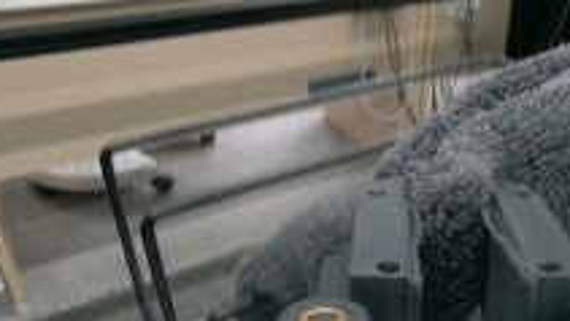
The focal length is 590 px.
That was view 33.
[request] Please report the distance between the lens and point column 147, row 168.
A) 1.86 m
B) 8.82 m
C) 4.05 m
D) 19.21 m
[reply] A
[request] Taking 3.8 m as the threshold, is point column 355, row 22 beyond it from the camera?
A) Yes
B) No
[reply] B
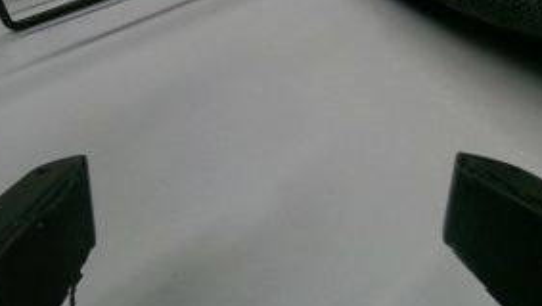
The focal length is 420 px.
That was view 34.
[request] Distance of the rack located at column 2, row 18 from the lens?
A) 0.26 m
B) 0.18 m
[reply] B
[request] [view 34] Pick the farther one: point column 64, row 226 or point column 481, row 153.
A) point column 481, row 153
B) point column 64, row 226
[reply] A
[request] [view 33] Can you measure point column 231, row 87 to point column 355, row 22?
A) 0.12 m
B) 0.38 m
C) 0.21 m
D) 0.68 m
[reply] B
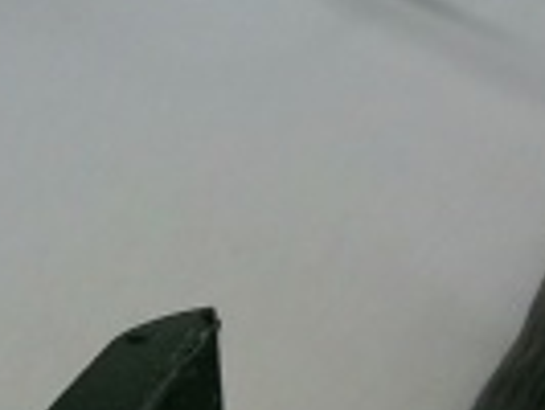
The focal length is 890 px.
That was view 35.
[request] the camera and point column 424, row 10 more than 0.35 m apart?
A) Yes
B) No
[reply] B
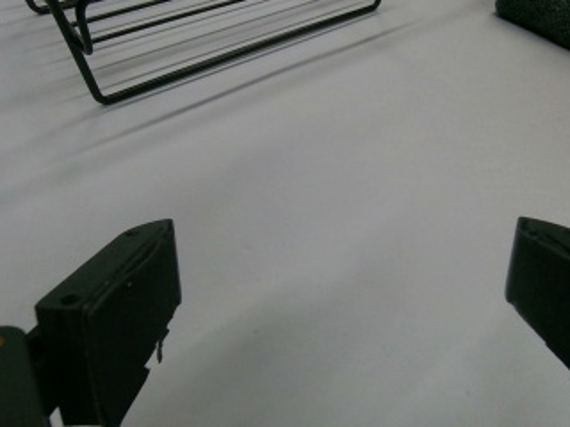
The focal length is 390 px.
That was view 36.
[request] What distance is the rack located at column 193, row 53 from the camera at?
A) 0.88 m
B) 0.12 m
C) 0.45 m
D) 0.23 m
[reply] D
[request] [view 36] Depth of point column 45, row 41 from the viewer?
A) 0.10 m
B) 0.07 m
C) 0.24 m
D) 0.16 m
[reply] C
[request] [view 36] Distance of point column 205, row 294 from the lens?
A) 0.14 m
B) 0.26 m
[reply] A
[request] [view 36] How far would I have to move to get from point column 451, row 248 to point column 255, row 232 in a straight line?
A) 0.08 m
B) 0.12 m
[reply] A
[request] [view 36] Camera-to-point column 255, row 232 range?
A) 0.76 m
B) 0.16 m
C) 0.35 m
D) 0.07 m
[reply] B
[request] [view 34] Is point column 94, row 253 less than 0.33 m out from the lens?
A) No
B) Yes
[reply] B
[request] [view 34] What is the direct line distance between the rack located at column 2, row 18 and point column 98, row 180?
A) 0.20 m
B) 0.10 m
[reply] B
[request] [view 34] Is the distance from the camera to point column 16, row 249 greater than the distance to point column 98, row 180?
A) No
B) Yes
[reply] A
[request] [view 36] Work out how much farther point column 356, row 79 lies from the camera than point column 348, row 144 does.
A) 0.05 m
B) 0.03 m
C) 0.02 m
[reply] B
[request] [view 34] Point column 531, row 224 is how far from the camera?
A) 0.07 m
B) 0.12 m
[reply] A
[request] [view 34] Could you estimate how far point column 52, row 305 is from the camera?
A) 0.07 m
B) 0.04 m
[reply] A
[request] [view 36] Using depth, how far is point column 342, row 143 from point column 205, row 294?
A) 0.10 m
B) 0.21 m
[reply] A
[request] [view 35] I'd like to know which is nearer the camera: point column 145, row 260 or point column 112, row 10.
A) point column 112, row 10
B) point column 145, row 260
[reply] B
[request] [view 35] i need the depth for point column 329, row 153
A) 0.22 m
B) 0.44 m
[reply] A
